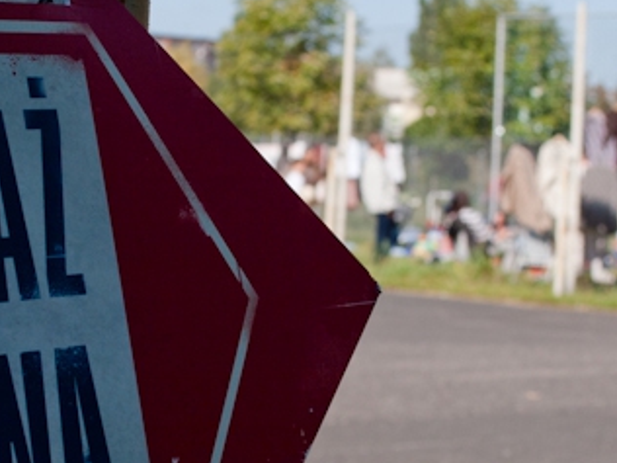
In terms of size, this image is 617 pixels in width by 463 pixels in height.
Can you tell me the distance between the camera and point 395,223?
69.0ft

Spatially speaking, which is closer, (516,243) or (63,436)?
(63,436)

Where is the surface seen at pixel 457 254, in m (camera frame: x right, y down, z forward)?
(2.04, 0.32, 19.91)

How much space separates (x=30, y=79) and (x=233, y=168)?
19 centimetres

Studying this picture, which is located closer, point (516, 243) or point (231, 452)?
point (231, 452)

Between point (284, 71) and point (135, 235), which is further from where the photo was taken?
point (284, 71)

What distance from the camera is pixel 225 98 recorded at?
104 feet

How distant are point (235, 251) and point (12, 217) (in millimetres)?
200

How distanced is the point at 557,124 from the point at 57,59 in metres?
20.2

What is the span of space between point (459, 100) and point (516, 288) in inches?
409

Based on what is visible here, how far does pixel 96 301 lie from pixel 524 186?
56.3 ft

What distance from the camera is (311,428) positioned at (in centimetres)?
124

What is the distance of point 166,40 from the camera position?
172ft

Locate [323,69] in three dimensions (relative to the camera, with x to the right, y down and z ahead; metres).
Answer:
(0.32, -3.59, 31.97)

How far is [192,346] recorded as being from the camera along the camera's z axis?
3.89 feet

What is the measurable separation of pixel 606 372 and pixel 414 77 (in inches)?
684

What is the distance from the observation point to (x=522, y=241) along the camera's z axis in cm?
1845

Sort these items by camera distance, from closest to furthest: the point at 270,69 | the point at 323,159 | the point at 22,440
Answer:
the point at 22,440, the point at 323,159, the point at 270,69

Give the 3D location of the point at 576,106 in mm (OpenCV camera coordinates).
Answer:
(3086, -1440, 16817)

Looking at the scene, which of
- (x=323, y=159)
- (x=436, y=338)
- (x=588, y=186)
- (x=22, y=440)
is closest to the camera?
(x=22, y=440)

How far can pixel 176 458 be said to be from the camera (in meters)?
1.17

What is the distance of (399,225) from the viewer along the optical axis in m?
21.4

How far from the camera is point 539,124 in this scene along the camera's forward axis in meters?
20.8
